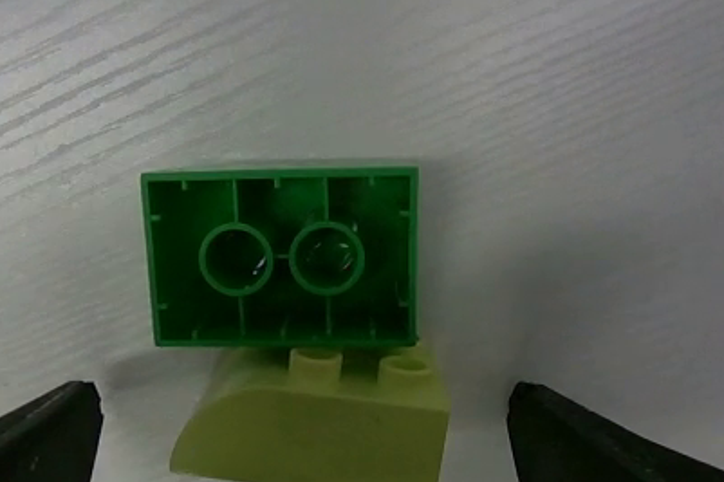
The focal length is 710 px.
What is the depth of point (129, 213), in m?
0.146
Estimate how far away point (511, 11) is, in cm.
13.1
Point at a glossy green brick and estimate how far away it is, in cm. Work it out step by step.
Position in the image: (273, 257)
Endpoints: (148, 257), (416, 257)
Apparent span = 416 - 148 = 268 px
Physical span ≈ 4.7 cm
Distance from the camera = focal length × physical span / apparent span = 710 × 4.7 / 268 = 12.5 cm
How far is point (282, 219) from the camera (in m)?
0.126
